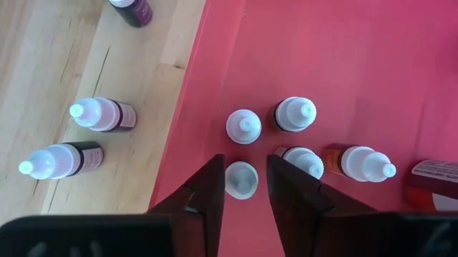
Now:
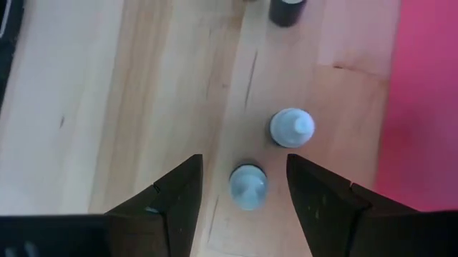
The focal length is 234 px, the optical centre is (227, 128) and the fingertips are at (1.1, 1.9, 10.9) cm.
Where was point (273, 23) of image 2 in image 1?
[126, 23]
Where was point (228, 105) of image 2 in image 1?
[79, 90]
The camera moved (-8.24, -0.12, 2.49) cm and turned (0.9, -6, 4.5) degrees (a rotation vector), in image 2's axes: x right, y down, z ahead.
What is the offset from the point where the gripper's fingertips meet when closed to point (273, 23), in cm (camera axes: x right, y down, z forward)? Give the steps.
Match in image 1: (126, 23)
Lens distortion: small
Without the rotation = (126, 23) rotated by (-0.9, 6, -4.5) degrees = (147, 38)
Shift in x = 147 - 273 = -126 px
Pixels from centre = 147 - 227 = -80 px
Depth = (focal length × move right - pixels from centre × move ahead) / shift = (234 × (-8.24) - (-80) × 2.49) / (-126) = (-1928.16 - (-199.2)) / (-126) = -1728.96 / (-126) = 13.7 cm
Right of the camera = (x - centre x) × depth / focal length = (273 - 227) × 13.7 / 234 = 2.7 cm
Down from the camera = (y - centre y) × depth / focal length = (23 - 128) × 13.7 / 234 = -6.1 cm
From the fingertips = (right, down, depth) - fingertips = (2.7, -6.1, 13.7) - (1.1, 1.9, 10.9) = (1.6, -8.0, 2.8) cm
If I closed now, would that point be between the fingertips? no
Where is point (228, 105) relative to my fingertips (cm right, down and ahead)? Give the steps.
Match in image 1: (79, 90)
Lens distortion: small
Without the rotation = (79, 90) rotated by (-0.9, 6, -4.5) degrees = (109, 106)
Shift in x = 109 - 228 = -119 px
Pixels from centre = 109 - 227 = -118 px
Depth = (focal length × move right - pixels from centre × move ahead) / shift = (234 × (-8.24) - (-118) × 2.49) / (-119) = (-1928.16 - (-293.82)) / (-119) = -1634.34 / (-119) = 13.7 cm
Right of the camera = (x - centre x) × depth / focal length = (228 - 227) × 13.7 / 234 = 0.1 cm
Down from the camera = (y - centre y) × depth / focal length = (105 - 128) × 13.7 / 234 = -1.3 cm
From the fingertips = (right, down, depth) - fingertips = (0.1, -1.3, 13.7) - (1.1, 1.9, 10.9) = (-1.0, -3.2, 2.8) cm
If I closed now, would that point be between the fingertips? no
